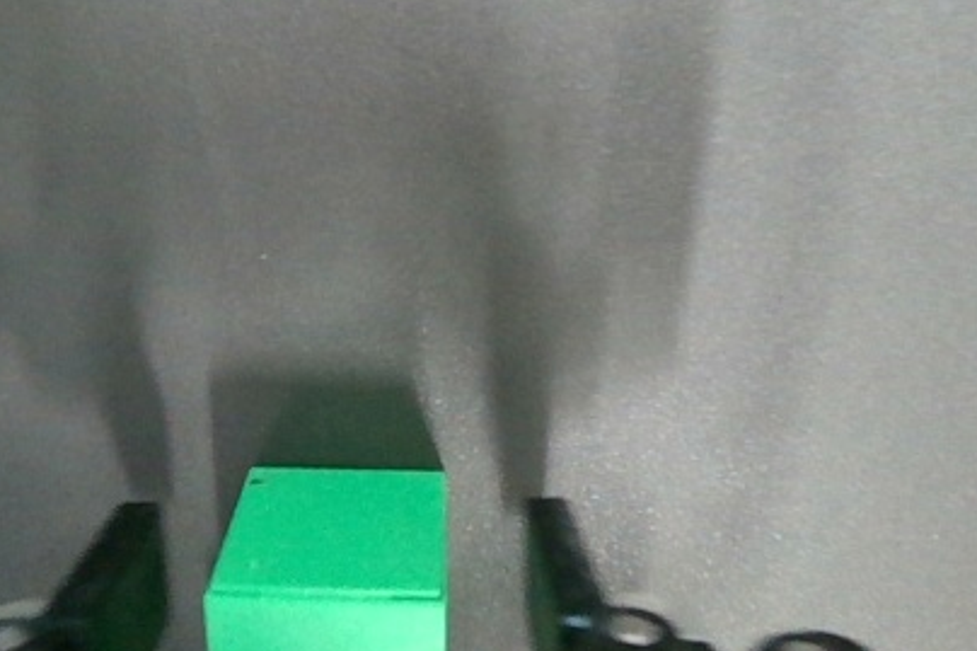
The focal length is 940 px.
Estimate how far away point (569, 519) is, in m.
0.148
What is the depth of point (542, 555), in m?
0.139
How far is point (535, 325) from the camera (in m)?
0.156
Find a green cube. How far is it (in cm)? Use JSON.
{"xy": [325, 606], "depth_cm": 13.1}
